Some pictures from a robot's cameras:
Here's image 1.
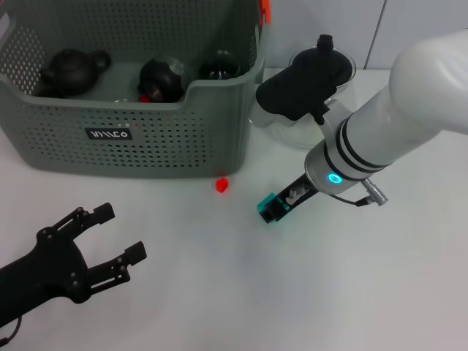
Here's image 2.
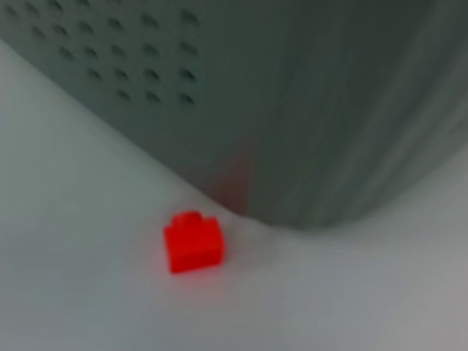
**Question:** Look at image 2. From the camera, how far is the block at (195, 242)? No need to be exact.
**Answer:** about 21 cm

